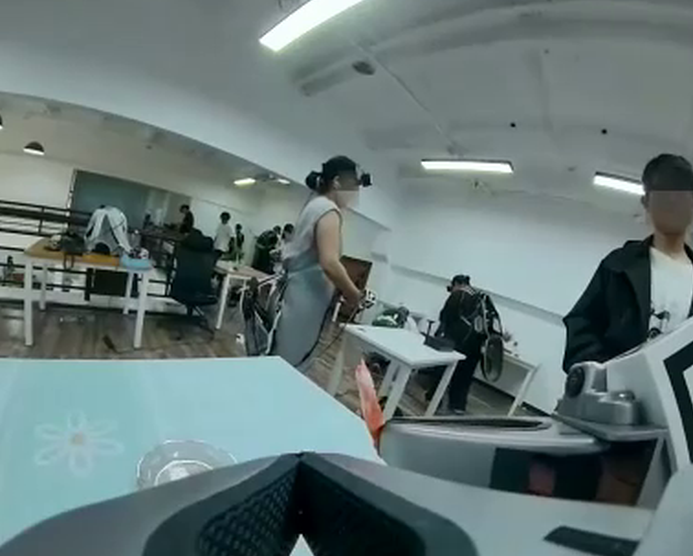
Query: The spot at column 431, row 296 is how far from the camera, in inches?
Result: Close to 189.3 in.
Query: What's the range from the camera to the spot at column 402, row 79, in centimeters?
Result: It's about 292.7 cm away.
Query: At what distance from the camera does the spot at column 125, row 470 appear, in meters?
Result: It's roughly 0.260 m from the lens.
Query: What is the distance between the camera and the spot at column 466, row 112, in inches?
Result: Approximately 124.4 in.
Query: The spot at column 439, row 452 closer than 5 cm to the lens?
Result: No
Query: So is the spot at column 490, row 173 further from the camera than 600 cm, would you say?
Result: No
